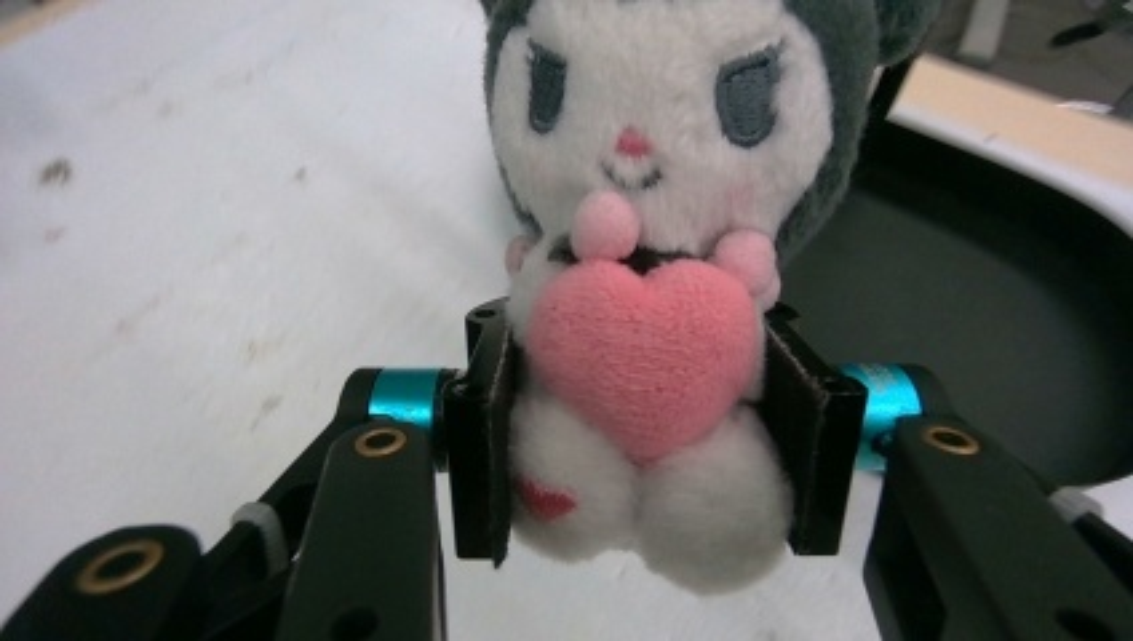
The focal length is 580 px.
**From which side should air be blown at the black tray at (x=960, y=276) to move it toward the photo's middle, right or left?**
Right.

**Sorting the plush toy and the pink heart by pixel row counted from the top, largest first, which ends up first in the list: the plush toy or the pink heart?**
The pink heart.

